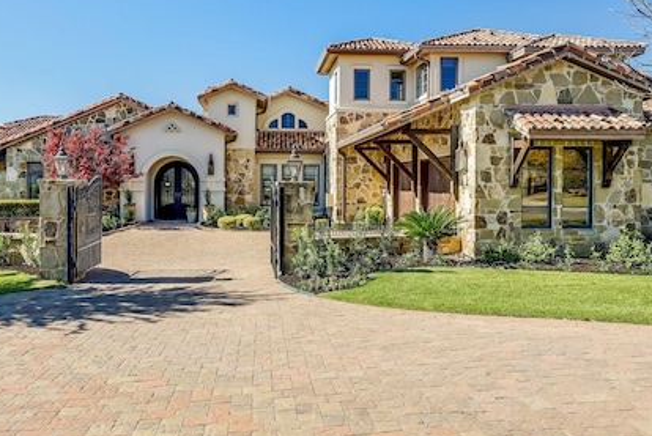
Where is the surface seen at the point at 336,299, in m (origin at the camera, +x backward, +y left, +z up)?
(-9.37, -0.16, -1.43)

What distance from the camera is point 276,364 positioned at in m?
5.83

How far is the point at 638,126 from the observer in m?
12.0

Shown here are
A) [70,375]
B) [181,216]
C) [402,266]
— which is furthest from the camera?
[181,216]

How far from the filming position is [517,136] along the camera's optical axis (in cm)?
1282

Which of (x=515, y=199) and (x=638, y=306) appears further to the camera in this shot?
(x=515, y=199)

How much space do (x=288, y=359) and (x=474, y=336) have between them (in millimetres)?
2533

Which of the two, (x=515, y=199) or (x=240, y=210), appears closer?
(x=515, y=199)

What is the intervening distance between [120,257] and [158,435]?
37.6 ft

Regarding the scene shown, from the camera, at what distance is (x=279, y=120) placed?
92.2 ft

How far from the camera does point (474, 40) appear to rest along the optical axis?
65.1 feet

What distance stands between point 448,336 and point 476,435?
110 inches

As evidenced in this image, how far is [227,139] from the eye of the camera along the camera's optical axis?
2521 centimetres

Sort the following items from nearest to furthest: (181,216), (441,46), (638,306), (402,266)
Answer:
(638,306) → (402,266) → (441,46) → (181,216)

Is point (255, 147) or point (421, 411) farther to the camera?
point (255, 147)

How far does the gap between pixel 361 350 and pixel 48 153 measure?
69.9 ft

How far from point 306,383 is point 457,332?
8.87ft

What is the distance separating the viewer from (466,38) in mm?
20131

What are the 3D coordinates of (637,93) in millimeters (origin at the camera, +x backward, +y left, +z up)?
(-13187, -7439, 3028)

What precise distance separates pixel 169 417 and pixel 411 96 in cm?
1938

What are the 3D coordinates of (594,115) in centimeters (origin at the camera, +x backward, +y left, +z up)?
(-1260, -616, 239)

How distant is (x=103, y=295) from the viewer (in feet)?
31.3

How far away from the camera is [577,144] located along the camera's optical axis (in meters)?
13.2
